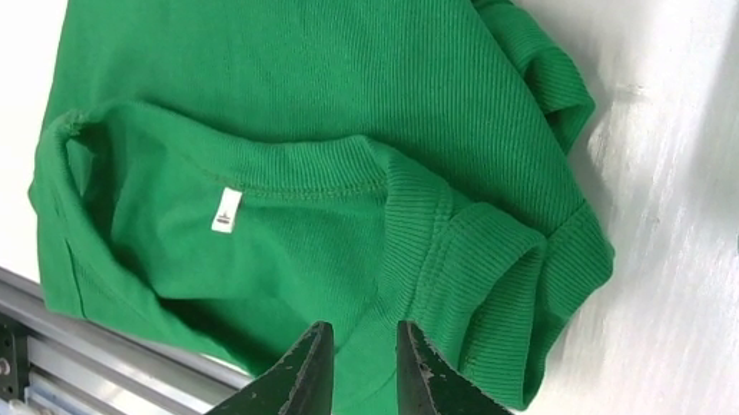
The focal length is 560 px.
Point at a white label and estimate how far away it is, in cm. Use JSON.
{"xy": [224, 223], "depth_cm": 23.0}
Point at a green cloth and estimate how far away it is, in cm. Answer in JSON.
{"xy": [331, 63], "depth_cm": 21.5}
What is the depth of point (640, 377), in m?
0.21
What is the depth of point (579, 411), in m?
0.23
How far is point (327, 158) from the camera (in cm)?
21.2
